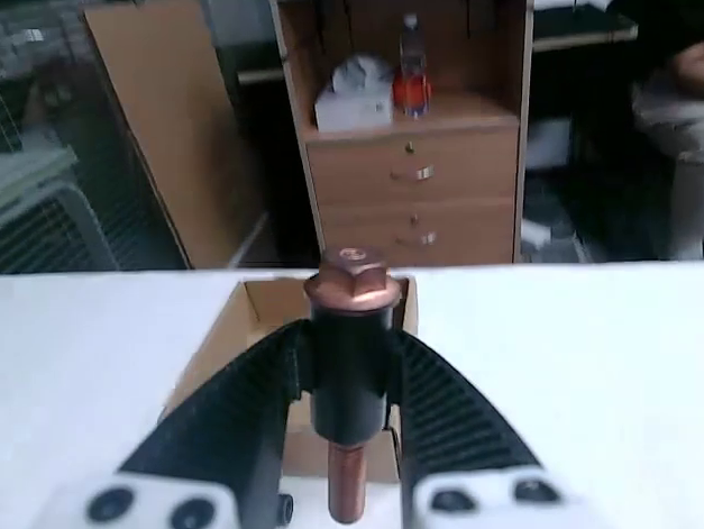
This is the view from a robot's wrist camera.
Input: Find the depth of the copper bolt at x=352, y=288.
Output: Depth: 11.6 centimetres.
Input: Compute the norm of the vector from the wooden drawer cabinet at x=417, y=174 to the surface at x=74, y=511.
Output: About 121.7 centimetres, straight-line.
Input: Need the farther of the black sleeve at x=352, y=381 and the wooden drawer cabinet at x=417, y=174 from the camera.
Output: The wooden drawer cabinet, it's more distant.
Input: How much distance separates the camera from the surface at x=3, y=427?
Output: Around 41.2 centimetres.
